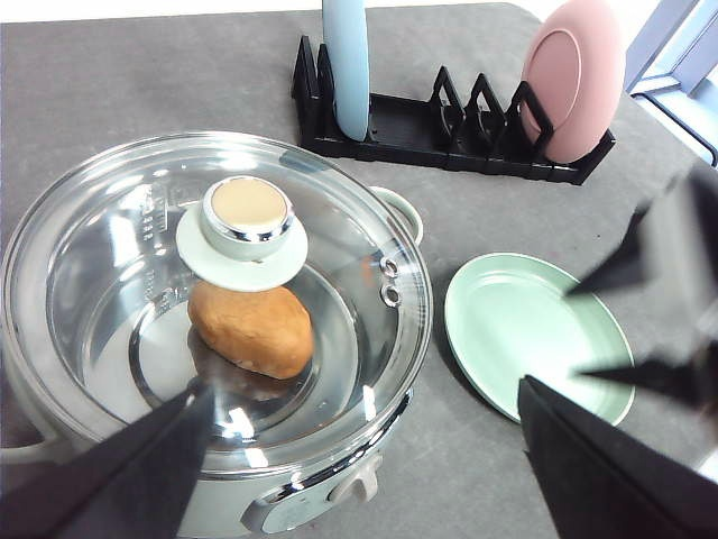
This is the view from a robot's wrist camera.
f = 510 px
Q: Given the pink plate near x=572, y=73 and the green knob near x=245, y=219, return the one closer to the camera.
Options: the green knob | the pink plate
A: the green knob
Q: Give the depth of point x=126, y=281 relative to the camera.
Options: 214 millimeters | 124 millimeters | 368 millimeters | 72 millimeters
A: 368 millimeters
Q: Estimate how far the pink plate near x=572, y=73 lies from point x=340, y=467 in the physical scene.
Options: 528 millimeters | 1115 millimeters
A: 528 millimeters
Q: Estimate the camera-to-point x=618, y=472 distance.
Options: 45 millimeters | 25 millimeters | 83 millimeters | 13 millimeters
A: 83 millimeters
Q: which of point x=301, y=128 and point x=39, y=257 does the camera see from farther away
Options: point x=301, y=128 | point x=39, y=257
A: point x=301, y=128
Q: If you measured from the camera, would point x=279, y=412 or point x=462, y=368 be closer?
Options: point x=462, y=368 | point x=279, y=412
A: point x=279, y=412
